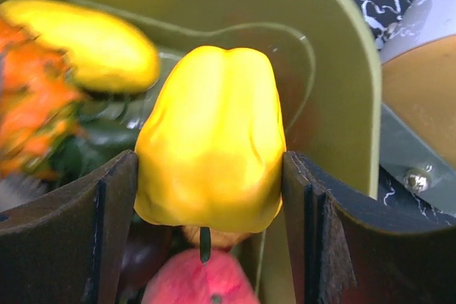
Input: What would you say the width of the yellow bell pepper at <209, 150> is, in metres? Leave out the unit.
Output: 0.060
